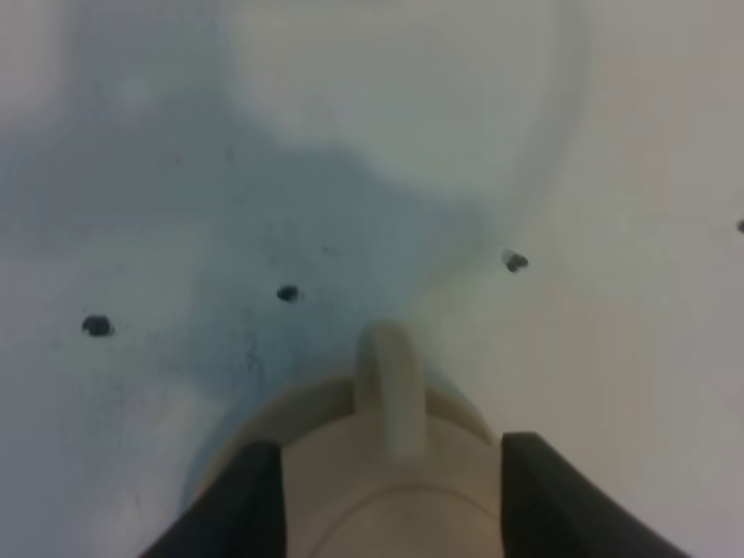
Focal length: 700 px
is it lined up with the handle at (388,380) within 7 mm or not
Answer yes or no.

no

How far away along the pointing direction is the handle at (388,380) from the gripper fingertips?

56 mm

